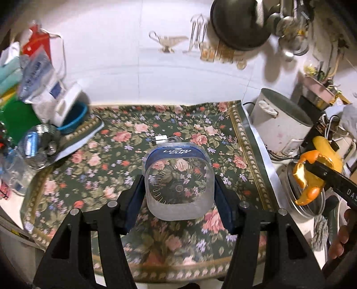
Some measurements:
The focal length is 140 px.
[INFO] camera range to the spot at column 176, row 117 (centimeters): 52.6
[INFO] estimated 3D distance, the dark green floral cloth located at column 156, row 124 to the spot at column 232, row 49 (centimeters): 38.6
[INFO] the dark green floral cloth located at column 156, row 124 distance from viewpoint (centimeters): 48.2
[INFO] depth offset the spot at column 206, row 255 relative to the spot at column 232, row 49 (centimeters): -15.3
